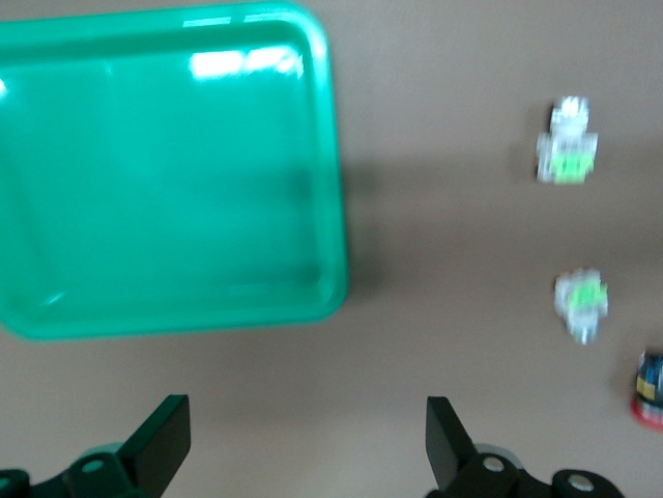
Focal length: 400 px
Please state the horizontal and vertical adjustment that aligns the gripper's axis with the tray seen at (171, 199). Left 13.8 centimetres; up 9.3 centimetres.
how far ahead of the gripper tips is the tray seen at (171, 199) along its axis 20.8 centimetres.
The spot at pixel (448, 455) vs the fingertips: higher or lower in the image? Lower.
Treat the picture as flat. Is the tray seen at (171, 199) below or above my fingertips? Above.
